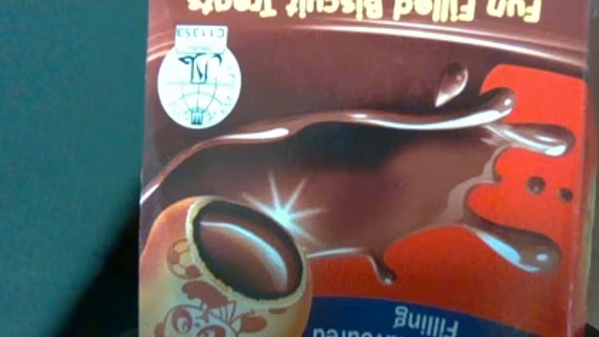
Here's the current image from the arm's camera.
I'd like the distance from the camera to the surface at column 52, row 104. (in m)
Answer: Roughly 0.170 metres.
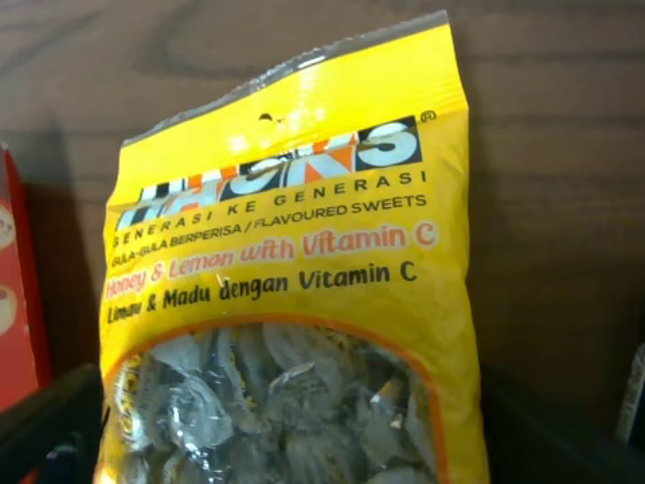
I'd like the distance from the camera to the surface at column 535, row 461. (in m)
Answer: Roughly 0.068 metres.
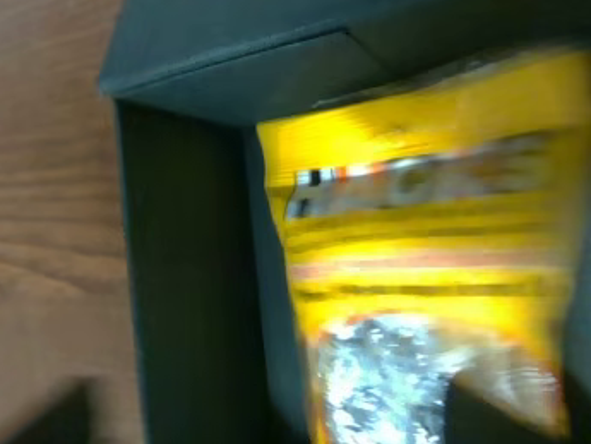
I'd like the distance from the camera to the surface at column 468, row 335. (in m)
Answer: Roughly 0.166 metres.
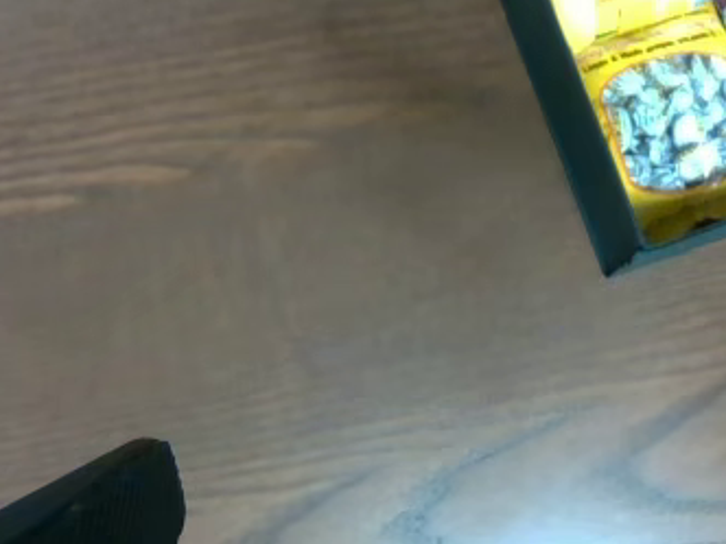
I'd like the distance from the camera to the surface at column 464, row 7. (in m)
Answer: Roughly 0.411 metres.
